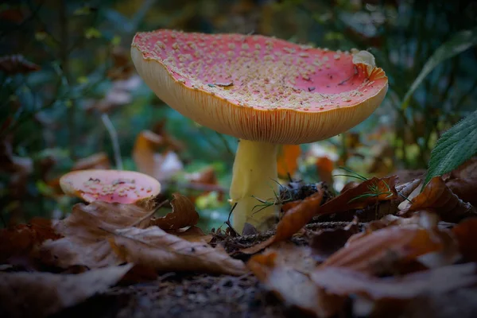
(1) From this vantage point, how far off is the beech leaf at (91, 234)?
(a) 0.27 m (b) 0.40 m
Solution: a
(2) How far is the mushroom stem at (254, 183) located from the orange leaf at (386, 250)?
(a) 0.13 m (b) 0.08 m (c) 0.34 m (d) 0.21 m
Solution: a
(3) What distance is there between the dry brown leaf at (172, 252) and the spot at (404, 257)?
(a) 0.17 m (b) 0.10 m (c) 0.06 m (d) 0.03 m
Solution: b
(4) Distance of the mushroom at (257, 98) from the lens?
(a) 0.22 m (b) 0.32 m
Solution: b
(5) Check whether the distance from the camera to the dry brown leaf at (172, 252) exceeds 0.4 m.
(a) Yes (b) No
Solution: b
(6) Checking: how far is the mushroom stem from my camera right now?
(a) 0.19 m (b) 0.35 m
Solution: b
